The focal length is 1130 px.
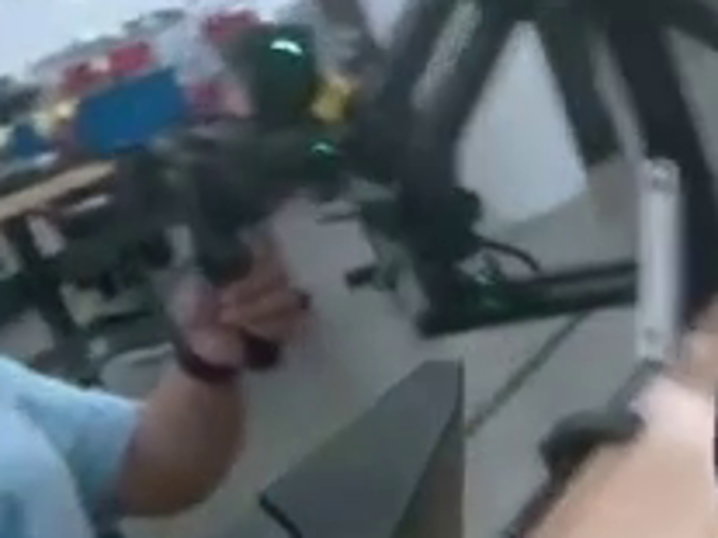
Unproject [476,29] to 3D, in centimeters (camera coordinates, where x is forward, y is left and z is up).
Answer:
(95.2, -10.3, 20.5)

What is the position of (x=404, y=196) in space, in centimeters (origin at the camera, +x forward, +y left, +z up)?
(94.3, -4.0, 6.1)

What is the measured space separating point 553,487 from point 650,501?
0.236 ft

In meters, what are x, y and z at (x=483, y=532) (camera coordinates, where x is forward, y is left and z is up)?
(0.618, -0.070, -0.143)

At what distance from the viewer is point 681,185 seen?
80.8cm

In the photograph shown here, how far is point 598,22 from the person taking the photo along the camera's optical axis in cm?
79.4

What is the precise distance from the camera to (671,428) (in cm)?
64.1

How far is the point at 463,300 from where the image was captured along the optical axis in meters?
0.98

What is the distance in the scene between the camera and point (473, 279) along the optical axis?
981 millimetres

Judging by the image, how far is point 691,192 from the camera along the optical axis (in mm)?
810

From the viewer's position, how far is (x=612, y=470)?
2.027ft

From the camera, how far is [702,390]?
670 millimetres

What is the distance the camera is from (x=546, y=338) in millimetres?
877
